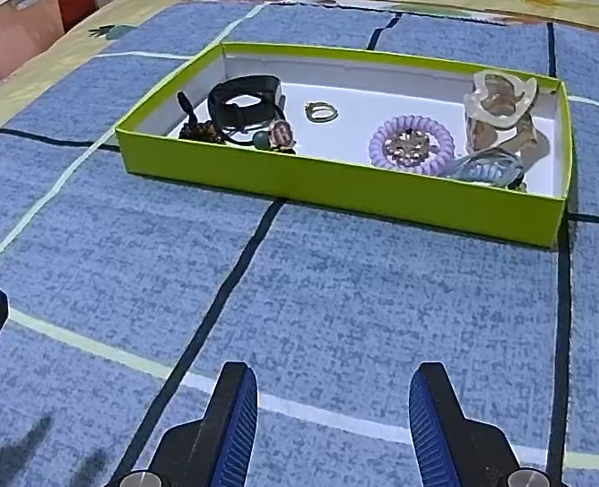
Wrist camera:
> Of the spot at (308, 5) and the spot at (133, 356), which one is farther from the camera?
The spot at (308, 5)
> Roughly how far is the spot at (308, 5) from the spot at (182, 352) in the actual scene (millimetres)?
462 millimetres
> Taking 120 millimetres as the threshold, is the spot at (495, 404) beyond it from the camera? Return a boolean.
True
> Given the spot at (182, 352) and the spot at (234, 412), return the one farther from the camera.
The spot at (182, 352)
